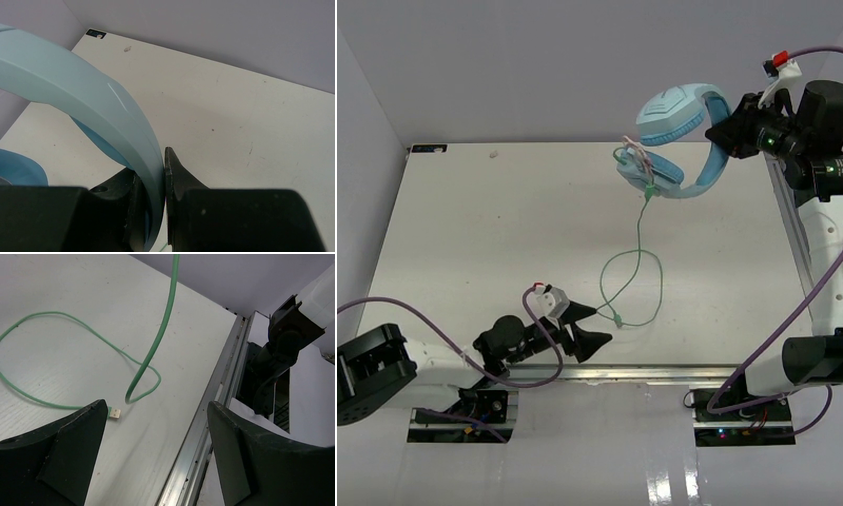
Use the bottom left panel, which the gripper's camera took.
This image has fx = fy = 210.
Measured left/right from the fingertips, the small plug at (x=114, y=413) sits 60 mm left.
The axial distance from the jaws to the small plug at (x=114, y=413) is 57 mm.
